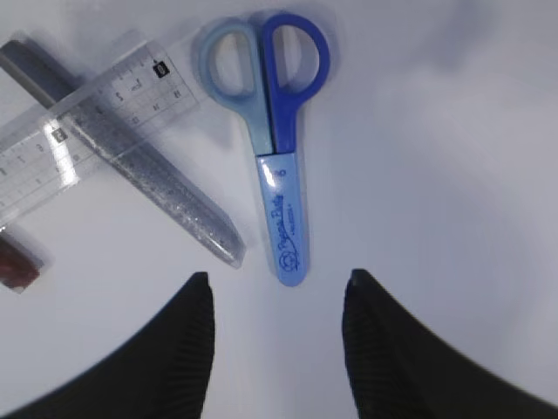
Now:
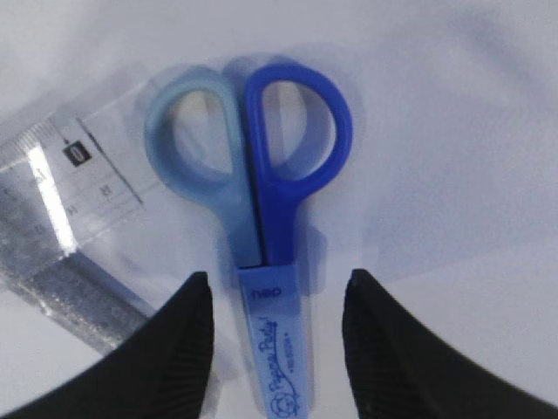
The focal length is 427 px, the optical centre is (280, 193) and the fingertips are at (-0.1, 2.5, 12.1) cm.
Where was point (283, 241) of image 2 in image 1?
[287, 136]
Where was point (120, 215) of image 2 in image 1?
[185, 111]
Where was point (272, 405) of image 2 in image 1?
[280, 261]
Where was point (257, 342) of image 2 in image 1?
[270, 211]
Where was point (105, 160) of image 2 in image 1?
[177, 74]
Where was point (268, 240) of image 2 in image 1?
[277, 135]
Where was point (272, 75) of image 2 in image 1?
[279, 22]
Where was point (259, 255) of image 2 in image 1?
[271, 146]
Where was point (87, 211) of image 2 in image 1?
[165, 108]
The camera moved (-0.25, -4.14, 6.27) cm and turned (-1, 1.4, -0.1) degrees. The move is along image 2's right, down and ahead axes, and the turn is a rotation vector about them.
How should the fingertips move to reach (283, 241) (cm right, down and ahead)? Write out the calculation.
Same point in image 1: (287, 136)
Lens distortion: small
Without the rotation = (287, 136) rotated by (1, -1.4, 0.1) degrees = (277, 128)
Parallax in y = 128 - 241 = -113 px
Pixels from centre = 128 - 193 = -65 px
Depth = (focal length * move down - pixels from centre * move ahead) / parallax = (427 * (-4.14) - (-65) * 6.27) / (-113) = (-1767.78 - (-407.55)) / (-113) = -1360.23 / (-113) = 12.0 cm
Right of the camera = (x - centre x) * depth / focal length = (283 - 280) * 12.0 / 427 = 0.1 cm
Down from the camera = (y - centre y) * depth / focal length = (241 - 193) * 12.0 / 427 = 1.3 cm
Offset = (right, down, depth) - fingertips = (0.1, 1.3, 12.0) - (-0.1, 2.5, 12.1) = (0.2, -1.2, -0.1) cm
Would closing now pinch that exact spot? maybe
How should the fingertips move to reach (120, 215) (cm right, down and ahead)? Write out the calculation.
Same point in image 1: (185, 111)
Lens distortion: small
Without the rotation = (185, 111) rotated by (1, -1.4, 0.1) degrees = (174, 103)
Parallax in y = 103 - 215 = -112 px
Pixels from centre = 103 - 193 = -90 px
Depth = (focal length * move down - pixels from centre * move ahead) / parallax = (427 * (-4.14) - (-90) * 6.27) / (-112) = (-1767.78 - (-564.3)) / (-112) = -1203.48 / (-112) = 10.7 cm
Right of the camera = (x - centre x) * depth / focal length = (120 - 280) * 10.7 / 427 = -4.0 cm
Down from the camera = (y - centre y) * depth / focal length = (215 - 193) * 10.7 / 427 = 0.6 cm
Offset = (right, down, depth) - fingertips = (-4.0, 0.6, 10.7) - (-0.1, 2.5, 12.1) = (-3.9, -1.9, -1.4) cm
Would closing now pinch that exact spot? no
